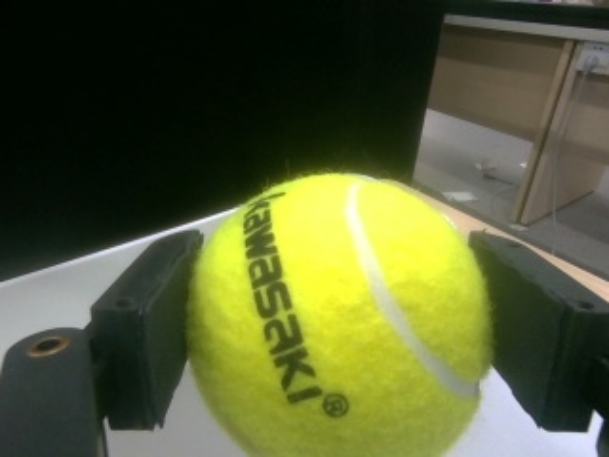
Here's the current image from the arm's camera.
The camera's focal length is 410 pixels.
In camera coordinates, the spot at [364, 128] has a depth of 1424 mm.
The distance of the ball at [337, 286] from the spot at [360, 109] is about 1400 mm.
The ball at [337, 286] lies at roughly 69 mm from the camera.
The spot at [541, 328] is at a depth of 72 mm.
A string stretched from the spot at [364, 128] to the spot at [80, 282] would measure 1309 mm.
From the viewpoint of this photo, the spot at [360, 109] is 1395 mm away.
